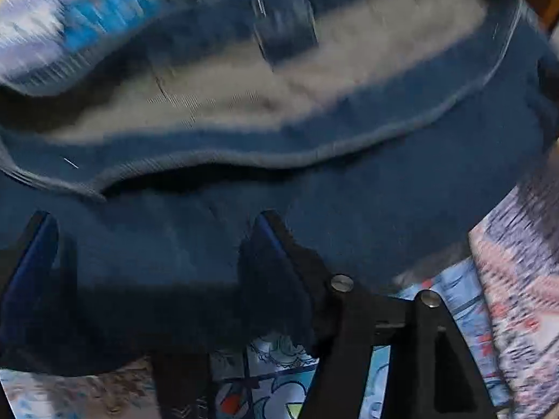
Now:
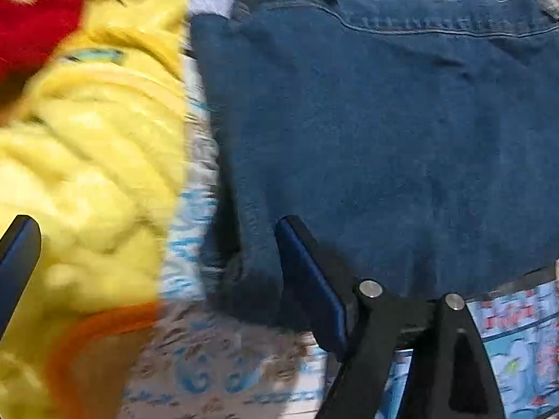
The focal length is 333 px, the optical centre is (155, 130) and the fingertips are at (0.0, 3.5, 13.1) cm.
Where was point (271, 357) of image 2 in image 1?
[94, 396]
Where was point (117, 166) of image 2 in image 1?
out of view
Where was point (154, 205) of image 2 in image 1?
out of view
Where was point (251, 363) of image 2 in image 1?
[74, 403]
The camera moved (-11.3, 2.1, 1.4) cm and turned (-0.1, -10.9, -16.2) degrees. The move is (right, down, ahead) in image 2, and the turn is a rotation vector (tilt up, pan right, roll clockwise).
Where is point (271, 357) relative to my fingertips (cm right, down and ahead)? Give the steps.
In image 1: (94, 396)
Lens distortion: too large to triangulate
Estimated depth ~ 13.8 cm
Right of the camera ~ 6.1 cm
Down from the camera ~ 12.1 cm
Offset = (right, down, depth) - fingertips = (6.1, 12.1, 13.8) - (0.0, 3.5, 13.1) = (6.1, 8.6, 0.7) cm
Between the fingers? no
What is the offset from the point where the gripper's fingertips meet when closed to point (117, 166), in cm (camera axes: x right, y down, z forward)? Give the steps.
In image 1: out of view, so can't triangulate
Estimated depth ~ 16.2 cm
Right of the camera = (x - centre x) * depth / focal length = (117 - 155) * 16.2 / 333 = -1.8 cm
Down from the camera = (y - centre y) * depth / focal length = (166 - 130) * 16.2 / 333 = 1.8 cm
Offset = (right, down, depth) - fingertips = (-1.8, 1.8, 16.2) - (0.0, 3.5, 13.1) = (-1.8, -1.7, 3.1) cm
Between the fingers? no
